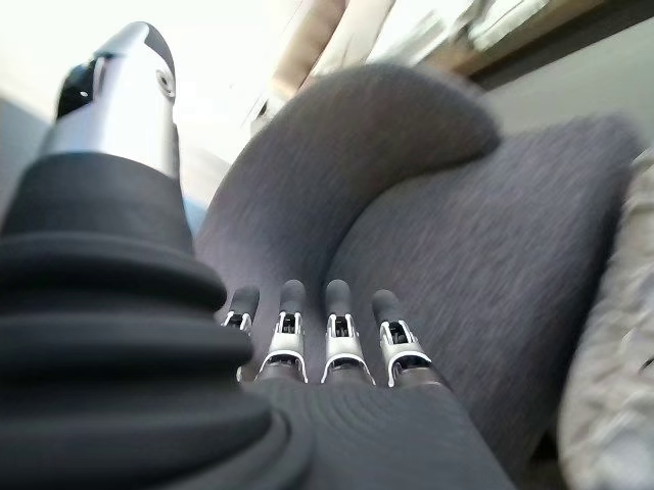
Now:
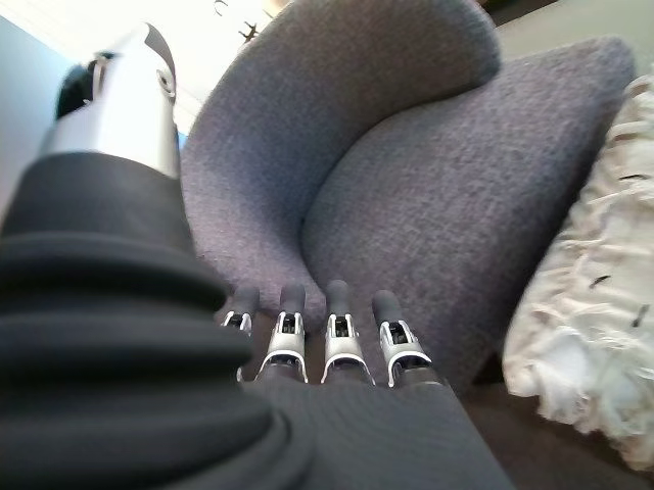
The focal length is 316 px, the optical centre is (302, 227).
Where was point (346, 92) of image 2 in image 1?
[356, 163]
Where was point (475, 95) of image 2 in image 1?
[481, 166]
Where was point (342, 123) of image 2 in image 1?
[353, 190]
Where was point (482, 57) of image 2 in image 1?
[482, 133]
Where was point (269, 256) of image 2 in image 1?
hidden
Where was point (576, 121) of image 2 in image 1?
[592, 191]
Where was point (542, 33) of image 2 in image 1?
[533, 98]
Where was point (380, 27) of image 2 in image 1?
[385, 109]
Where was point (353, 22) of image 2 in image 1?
[359, 106]
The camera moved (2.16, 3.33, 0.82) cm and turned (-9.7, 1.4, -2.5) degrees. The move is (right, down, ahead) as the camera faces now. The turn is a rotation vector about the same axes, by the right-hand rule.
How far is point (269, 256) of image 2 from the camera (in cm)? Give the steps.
Same point in image 1: hidden, so can't triangulate
Depth ≈ 65.9 cm
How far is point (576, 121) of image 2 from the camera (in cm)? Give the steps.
Same point in image 1: (592, 191)
Lens distortion: too large to triangulate
Depth ≈ 43.1 cm
